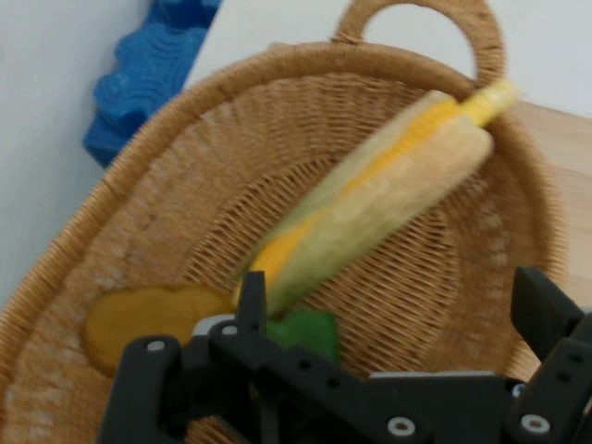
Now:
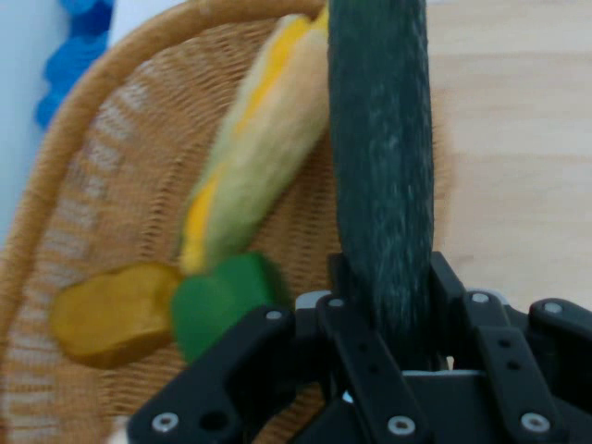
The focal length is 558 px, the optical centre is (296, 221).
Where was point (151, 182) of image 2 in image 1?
[218, 201]
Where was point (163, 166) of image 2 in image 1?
[235, 188]
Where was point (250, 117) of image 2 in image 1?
[366, 178]
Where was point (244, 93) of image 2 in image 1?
[365, 151]
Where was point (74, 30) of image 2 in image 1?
[152, 15]
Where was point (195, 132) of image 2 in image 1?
[277, 165]
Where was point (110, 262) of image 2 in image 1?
[155, 270]
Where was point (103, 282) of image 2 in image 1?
[156, 296]
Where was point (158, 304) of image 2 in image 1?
hidden
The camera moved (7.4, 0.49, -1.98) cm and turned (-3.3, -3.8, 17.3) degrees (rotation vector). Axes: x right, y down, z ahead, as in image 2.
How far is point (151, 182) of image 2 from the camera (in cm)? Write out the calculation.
Match in image 1: (218, 201)
Lens distortion: small
With the camera's turn undone = (218, 201) rotated by (3.3, 3.8, -17.3) degrees = (248, 188)
Disparity in x = 248 - 151 = 97 px
Pixels from centre = 248 - 296 = -48 px
Depth = (focal length × move right - pixels from centre × move ahead) / disparity = (558 × 7.4 - (-48) × (-1.98)) / 97 = (4129.2 - 95.04) / 97 = 4034.16 / 97 = 41.6 cm
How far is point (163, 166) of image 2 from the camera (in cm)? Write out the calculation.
Match in image 1: (235, 188)
Lens distortion: small
With the camera's turn undone = (235, 188) rotated by (3.3, 3.8, -17.3) degrees = (260, 170)
Disparity in x = 260 - 163 = 97 px
Pixels from centre = 260 - 296 = -36 px
Depth = (focal length × move right - pixels from centre × move ahead) / disparity = (558 × 7.4 - (-36) × (-1.98)) / 97 = (4129.2 - 71.28) / 97 = 4057.92 / 97 = 41.8 cm
